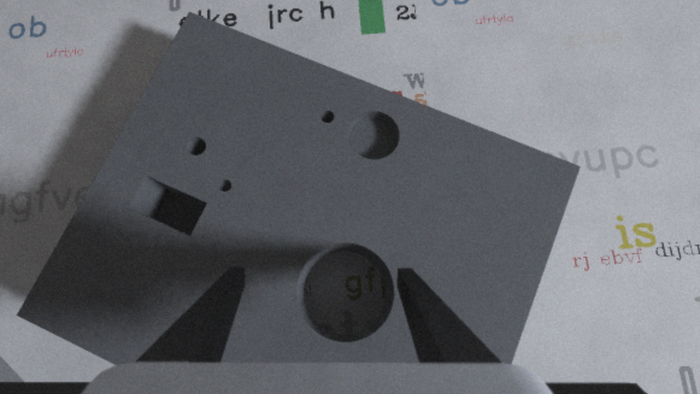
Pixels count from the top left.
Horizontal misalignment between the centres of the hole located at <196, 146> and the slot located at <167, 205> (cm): 3
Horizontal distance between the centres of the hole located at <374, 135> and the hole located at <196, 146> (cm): 8
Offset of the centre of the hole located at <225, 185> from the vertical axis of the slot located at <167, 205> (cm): 3
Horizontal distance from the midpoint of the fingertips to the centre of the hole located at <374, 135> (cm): 7
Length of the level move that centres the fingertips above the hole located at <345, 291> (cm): 1
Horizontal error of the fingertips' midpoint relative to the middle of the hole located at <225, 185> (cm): 6
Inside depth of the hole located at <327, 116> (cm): 1
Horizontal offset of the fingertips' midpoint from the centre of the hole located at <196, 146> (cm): 8
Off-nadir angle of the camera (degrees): 14
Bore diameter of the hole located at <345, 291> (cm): 4
